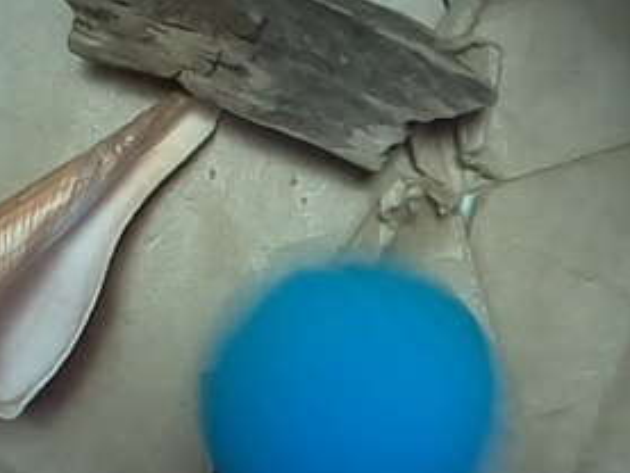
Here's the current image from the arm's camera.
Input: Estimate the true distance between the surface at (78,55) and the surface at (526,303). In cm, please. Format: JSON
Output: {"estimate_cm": 8}
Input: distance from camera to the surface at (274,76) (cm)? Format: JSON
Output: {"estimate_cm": 11}
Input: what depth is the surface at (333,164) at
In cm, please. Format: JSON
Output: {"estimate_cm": 13}
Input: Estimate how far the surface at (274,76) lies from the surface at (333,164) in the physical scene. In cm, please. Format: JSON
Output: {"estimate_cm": 2}
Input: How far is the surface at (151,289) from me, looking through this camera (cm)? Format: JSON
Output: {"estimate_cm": 13}
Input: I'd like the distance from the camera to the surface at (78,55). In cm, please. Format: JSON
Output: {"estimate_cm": 12}
